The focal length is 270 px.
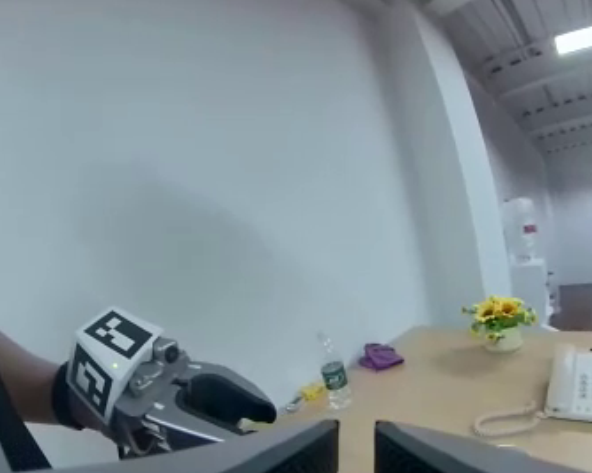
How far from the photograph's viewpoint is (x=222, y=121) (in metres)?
0.84

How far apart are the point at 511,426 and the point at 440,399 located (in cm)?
19.7

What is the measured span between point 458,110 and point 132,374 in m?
1.68

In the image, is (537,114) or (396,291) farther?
(537,114)

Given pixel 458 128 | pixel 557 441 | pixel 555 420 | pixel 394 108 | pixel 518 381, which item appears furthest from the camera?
pixel 394 108

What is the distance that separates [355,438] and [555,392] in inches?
17.49

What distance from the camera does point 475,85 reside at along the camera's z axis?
2388 mm

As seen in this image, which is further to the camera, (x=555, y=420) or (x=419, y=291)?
(x=419, y=291)

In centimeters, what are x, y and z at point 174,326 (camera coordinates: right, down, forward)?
(-31.7, 21.7, 65.4)

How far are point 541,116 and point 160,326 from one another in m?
5.33

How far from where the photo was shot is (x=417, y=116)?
130.2cm

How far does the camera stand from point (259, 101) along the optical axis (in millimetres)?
927

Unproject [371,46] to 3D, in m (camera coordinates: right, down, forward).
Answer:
(0.363, -1.083, 1.369)

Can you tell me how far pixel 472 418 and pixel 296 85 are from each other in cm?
121.4

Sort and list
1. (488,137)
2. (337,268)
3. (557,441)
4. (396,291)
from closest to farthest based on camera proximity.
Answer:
(557,441), (337,268), (396,291), (488,137)

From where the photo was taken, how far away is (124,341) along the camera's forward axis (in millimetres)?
226

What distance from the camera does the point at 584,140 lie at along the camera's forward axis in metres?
3.14

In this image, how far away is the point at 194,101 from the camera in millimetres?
808

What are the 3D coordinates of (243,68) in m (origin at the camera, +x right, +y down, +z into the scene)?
(-0.199, -0.590, 0.920)

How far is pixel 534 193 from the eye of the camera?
3.25 metres

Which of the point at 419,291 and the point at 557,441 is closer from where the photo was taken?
the point at 557,441

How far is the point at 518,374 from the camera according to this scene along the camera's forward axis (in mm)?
468

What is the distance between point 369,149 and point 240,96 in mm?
585
